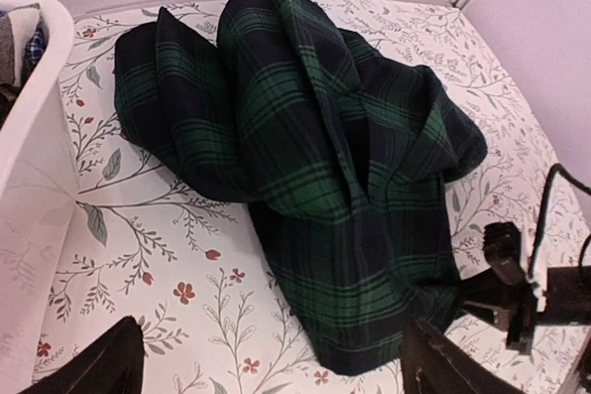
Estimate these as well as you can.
1. Okay, so there's the tartan garment at pixel (290, 120). Is the white plastic tub at pixel (26, 191) farther from the camera than that, or closer?
Closer.
2. Compared with the white plastic tub at pixel (26, 191), is the tartan garment at pixel (290, 120) on the right or the left in the picture?
Right.
3. Which vertical direction in the image leads the gripper toward the white plastic tub at pixel (26, 191)?
Up.
4. To head to the tartan garment at pixel (290, 120), should the white plastic tub at pixel (26, 191) move down or up in the image?
Up.
